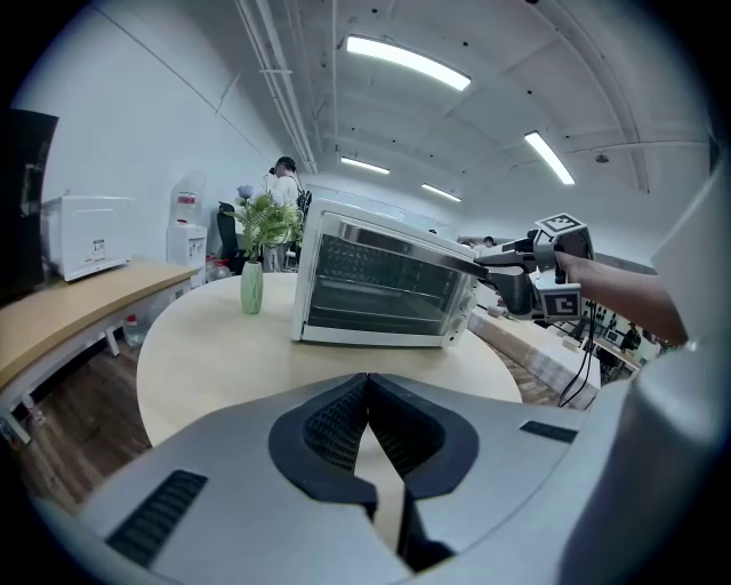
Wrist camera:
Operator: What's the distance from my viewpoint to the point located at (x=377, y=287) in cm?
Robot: 34
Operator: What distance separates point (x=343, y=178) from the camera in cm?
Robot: 490
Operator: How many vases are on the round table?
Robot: There is one vase on the round table.
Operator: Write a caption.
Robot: A hand-held gripper reaches for a countertop oven on a round table in a bright workspace.
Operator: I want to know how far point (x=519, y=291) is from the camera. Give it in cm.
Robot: 23
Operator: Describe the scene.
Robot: A white countertop oven with a glass door sits on a round, light-colored table beside a green vase of flowers. A hand-held gripper with square black-and-white markers reaches toward the oven from the right, while another gripper fills the foreground. Behind them is a white-walled room with bright ceiling lights, a water dispenser and a person standing.
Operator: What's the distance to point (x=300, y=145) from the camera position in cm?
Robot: 311
